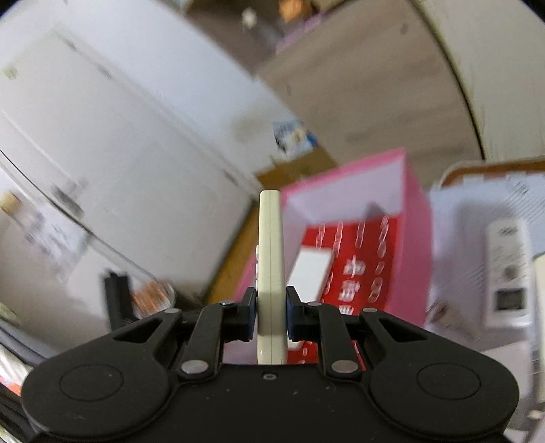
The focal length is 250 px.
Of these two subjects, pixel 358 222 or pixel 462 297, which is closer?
pixel 462 297

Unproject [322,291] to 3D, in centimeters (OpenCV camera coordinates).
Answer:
(6.9, 7.3, 32.3)

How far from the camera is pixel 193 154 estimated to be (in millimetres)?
1400

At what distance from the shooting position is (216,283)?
4.491 feet

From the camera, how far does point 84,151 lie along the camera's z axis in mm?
987

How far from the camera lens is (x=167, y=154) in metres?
1.295

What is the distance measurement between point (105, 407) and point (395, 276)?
0.185 meters

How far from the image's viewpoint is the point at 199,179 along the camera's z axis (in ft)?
4.661

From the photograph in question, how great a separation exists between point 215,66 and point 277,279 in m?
1.212

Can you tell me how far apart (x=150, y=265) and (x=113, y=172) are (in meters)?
0.525

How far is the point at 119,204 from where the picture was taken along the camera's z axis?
3.666 feet

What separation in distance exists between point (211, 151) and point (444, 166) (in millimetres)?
1282

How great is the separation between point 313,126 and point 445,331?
2.071ft

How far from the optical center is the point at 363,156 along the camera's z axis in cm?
68.4

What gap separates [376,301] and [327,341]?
237 millimetres

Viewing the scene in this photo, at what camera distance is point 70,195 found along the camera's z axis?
945mm

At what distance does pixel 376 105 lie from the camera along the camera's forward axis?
521mm

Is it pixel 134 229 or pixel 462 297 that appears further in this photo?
pixel 134 229

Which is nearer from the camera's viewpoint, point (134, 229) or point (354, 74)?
point (354, 74)

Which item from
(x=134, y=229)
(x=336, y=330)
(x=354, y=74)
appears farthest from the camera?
(x=134, y=229)

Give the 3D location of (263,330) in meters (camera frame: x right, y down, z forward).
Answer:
(-0.003, 0.047, 0.121)

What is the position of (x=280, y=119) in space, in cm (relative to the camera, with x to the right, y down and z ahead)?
(5.3, -56.4, 114.4)

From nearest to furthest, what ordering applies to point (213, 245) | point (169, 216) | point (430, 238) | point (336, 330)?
1. point (336, 330)
2. point (430, 238)
3. point (169, 216)
4. point (213, 245)
